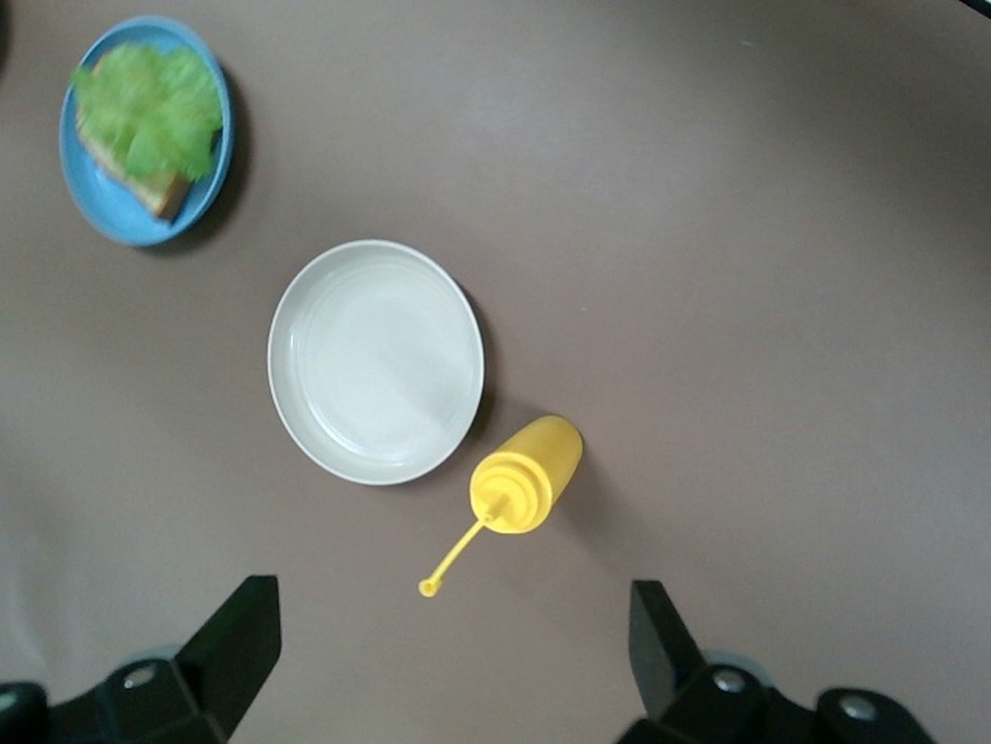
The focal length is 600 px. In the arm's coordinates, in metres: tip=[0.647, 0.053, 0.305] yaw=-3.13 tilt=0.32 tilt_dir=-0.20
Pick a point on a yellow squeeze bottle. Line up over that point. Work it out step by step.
Yellow squeeze bottle: at (527, 475)
Where the gripper would land: (606, 431)
Offset right in the picture ≈ -0.024 m
Offset up in the picture ≈ -0.004 m
Picture right, in the arm's axes = (cos(yaw), sin(yaw)) = (cos(-3.13), sin(-3.13)) = (-1.000, -0.012)
Picture up, in the arm's axes = (-sin(yaw), cos(yaw)) = (0.012, -1.000)
Move = offset right * picture right + offset up * picture up = -0.024 * (-1.000, -0.012) + (-0.004) * (0.012, -1.000) = (0.024, 0.004) m
Goal = tip + move = (0.647, 0.053) + (0.024, 0.004) = (0.671, 0.057) m
Length of the move = sqrt(0.024^2 + 0.004^2) = 0.024 m
Lined up before moving (within 0.02 m)? 0.024 >= 0.02, so no
